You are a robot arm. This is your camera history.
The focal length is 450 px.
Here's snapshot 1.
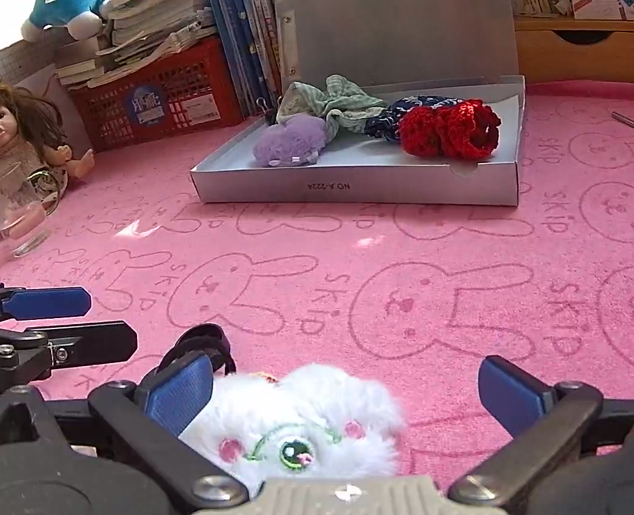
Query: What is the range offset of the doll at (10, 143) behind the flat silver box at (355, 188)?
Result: 23.7 cm
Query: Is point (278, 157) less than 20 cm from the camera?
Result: No
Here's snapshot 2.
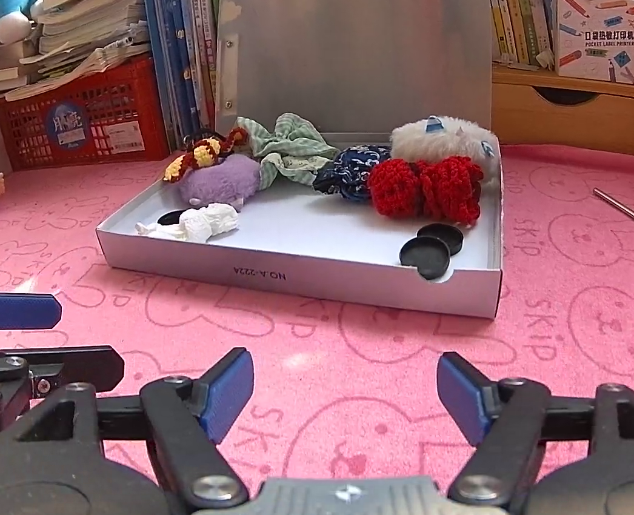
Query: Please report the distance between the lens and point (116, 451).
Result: 19.1 cm
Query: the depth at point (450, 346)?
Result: 23.8 cm
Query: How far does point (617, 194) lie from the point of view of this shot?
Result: 35.8 cm
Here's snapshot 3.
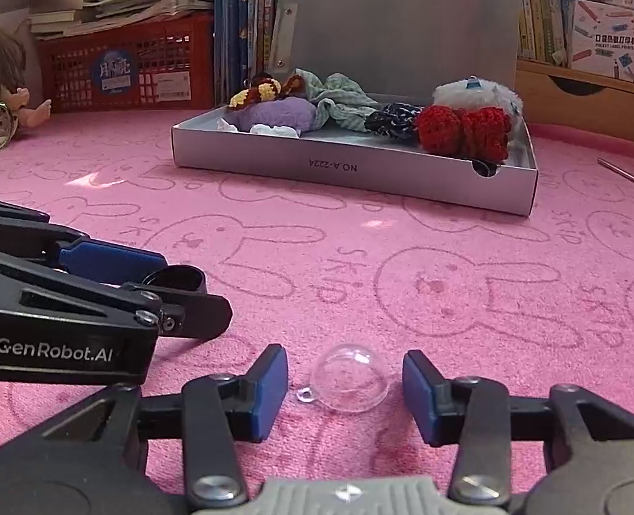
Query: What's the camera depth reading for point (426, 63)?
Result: 50.5 cm
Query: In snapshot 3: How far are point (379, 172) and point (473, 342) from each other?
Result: 16.6 cm
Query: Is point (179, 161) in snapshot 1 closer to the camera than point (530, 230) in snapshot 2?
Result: No
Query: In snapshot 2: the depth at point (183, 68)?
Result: 52.1 cm
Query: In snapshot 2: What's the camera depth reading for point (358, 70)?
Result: 45.7 cm
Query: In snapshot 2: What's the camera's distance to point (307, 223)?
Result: 36.9 cm
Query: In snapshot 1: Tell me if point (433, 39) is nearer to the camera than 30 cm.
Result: No
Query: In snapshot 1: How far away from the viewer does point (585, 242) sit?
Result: 25.1 cm
